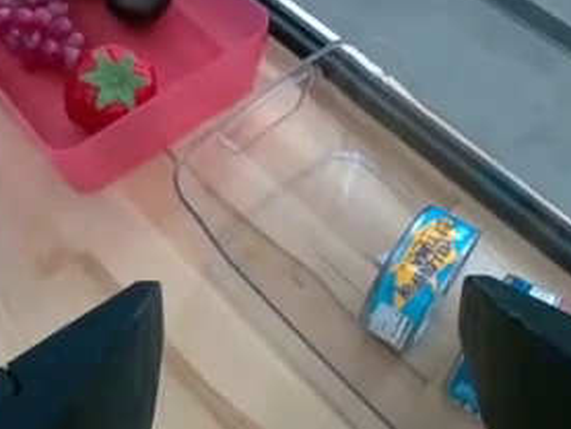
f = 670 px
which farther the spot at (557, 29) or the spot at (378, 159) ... The spot at (557, 29)
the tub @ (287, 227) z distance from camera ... 18.6 in
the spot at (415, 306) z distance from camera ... 14.4 in
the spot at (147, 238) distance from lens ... 18.3 in
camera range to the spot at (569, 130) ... 62.8 in
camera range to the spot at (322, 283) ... 17.8 in
